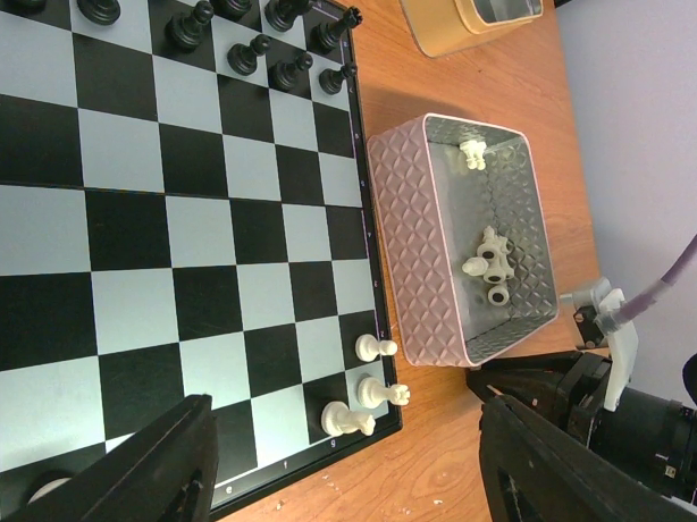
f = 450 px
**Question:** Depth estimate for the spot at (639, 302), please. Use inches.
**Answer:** Roughly 10.2 inches

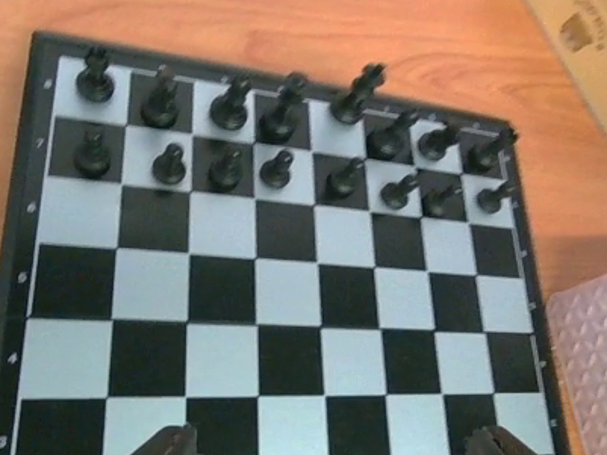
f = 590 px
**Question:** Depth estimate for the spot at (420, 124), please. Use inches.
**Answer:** Roughly 13.9 inches

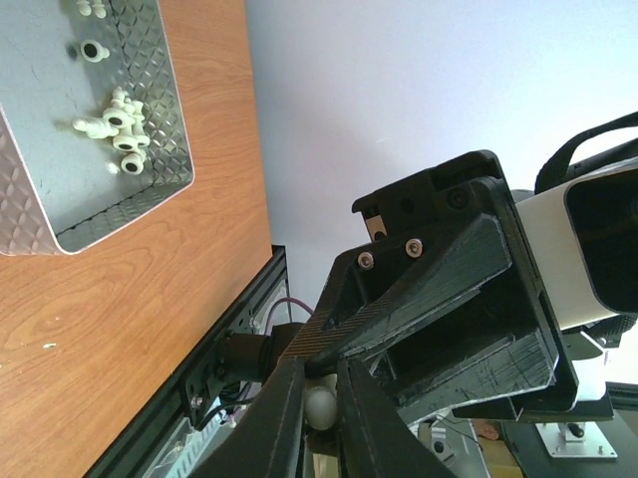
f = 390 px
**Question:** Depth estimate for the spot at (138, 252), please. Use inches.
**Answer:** Roughly 14.7 inches

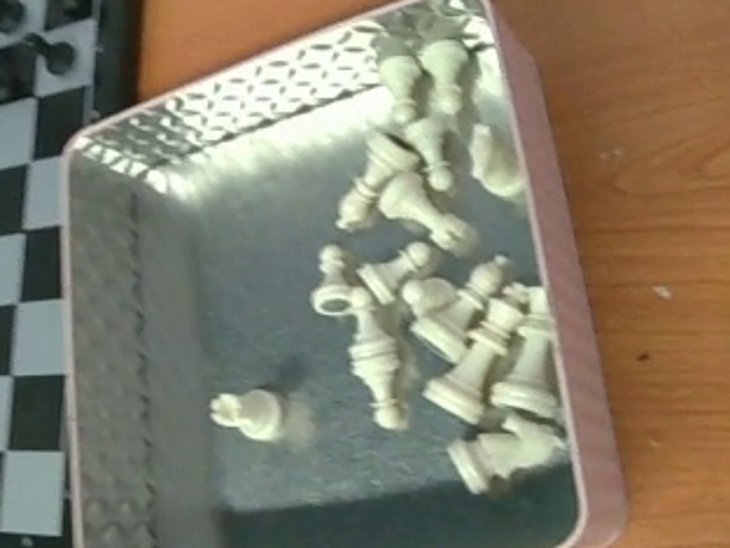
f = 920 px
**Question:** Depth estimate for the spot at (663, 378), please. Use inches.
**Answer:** Roughly 11.2 inches

